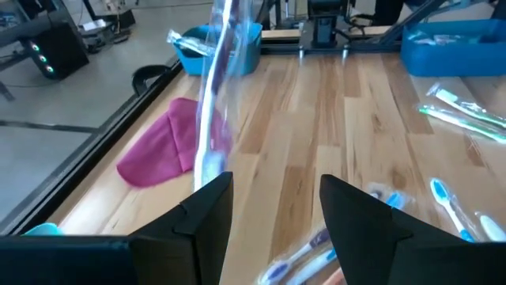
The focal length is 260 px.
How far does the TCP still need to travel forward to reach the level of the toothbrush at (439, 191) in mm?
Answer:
172
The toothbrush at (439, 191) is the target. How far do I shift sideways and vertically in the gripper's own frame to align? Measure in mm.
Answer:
right: 212, then down: 101
